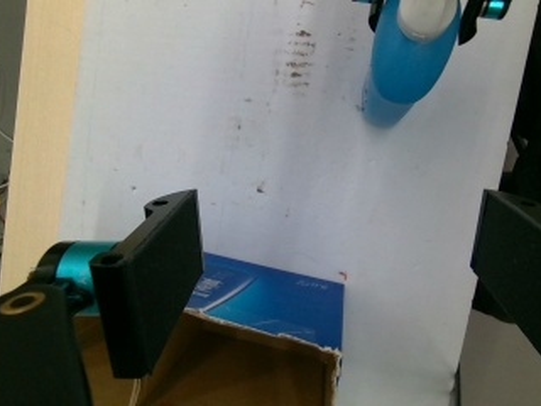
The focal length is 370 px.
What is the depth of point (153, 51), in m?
0.426
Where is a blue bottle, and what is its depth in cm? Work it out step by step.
Position in the image: (409, 61)
Edge pixels: (372, 54), (442, 69)
Span in pixels = √((442 − 372)² + (69 − 54)²) = 72 px
Physical span ≈ 4.7 cm
Distance from the camera = focal length × physical span ÷ span in pixels = 370 × 4.7 ÷ 72 = 24.2 cm
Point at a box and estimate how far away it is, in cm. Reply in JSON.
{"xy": [252, 352], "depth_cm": 41.5}
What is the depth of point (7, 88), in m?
1.162
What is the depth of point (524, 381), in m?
0.869
